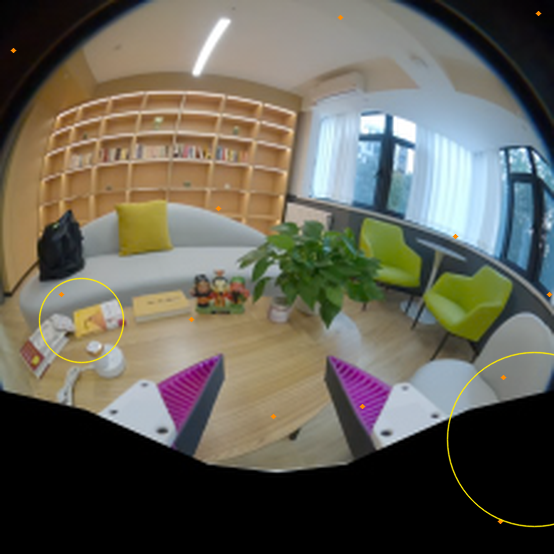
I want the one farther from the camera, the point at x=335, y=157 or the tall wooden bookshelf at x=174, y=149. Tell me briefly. Probably the point at x=335, y=157.
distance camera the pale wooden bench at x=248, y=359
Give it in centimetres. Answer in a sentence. It's about 53.6 cm away.
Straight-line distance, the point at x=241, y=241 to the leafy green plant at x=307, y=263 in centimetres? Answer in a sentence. That's roughly 118.4 cm.
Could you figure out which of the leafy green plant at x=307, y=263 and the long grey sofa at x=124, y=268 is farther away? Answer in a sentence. That would be the long grey sofa.
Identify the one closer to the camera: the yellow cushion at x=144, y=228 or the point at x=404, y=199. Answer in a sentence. The yellow cushion at x=144, y=228 is closer.
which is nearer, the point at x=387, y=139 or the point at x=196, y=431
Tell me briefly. Looks like the point at x=196, y=431.
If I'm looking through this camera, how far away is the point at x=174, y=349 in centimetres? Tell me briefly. 51.1 cm, roughly.
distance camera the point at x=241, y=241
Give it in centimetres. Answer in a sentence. I'd say 172.0 cm.
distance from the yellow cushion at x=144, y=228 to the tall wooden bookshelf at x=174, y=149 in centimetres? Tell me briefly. Approximately 171.8 cm.
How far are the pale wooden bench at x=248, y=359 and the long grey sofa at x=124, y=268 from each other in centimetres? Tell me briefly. About 96.2 cm.
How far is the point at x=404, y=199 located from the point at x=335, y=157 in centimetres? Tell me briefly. Best guess: 115.1 cm.
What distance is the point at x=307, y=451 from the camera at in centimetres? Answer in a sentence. Its depth is about 66.1 cm.
